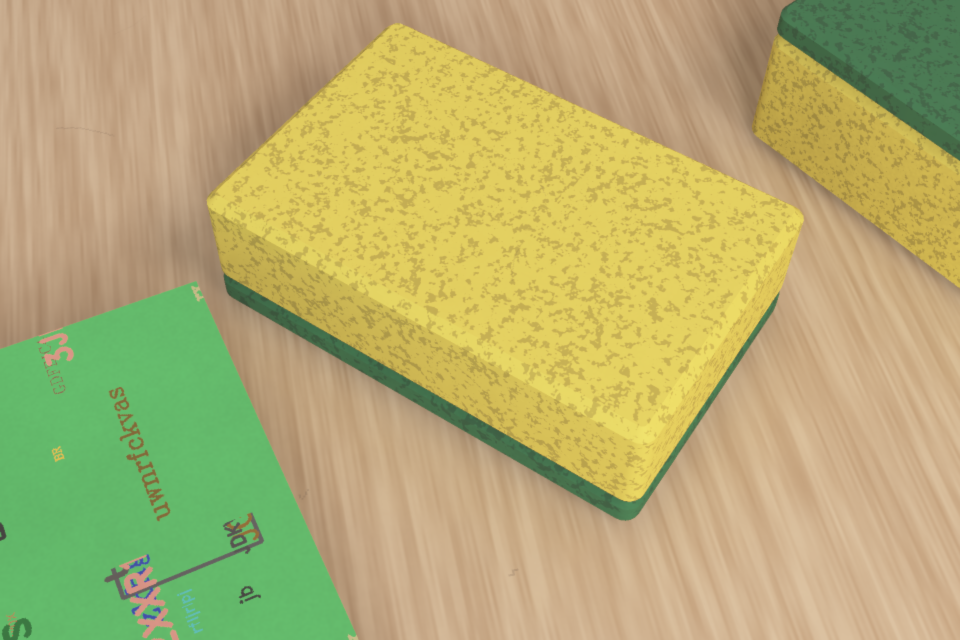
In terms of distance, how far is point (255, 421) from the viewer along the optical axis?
0.22 meters

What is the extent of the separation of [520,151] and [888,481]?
0.297 feet

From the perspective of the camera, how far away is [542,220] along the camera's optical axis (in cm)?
23.6

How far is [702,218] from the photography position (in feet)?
0.78

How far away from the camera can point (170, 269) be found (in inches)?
10.42

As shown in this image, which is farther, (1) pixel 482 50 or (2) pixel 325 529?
(1) pixel 482 50

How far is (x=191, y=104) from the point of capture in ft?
0.96

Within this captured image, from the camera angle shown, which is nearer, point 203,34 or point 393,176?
point 393,176

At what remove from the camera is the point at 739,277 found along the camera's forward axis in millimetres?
229

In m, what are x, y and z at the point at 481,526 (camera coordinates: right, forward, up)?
(0.000, 0.232, -0.036)

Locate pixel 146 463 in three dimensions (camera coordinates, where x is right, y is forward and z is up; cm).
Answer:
(-5.4, 21.2, -2.3)

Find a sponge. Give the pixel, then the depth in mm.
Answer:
(506, 261), 230 mm

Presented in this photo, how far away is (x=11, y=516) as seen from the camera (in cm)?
20.6

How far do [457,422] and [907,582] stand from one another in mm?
83

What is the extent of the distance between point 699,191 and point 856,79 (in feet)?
0.14

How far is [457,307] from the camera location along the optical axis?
8.81 inches

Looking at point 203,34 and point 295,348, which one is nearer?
point 295,348

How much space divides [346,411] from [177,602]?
0.189ft
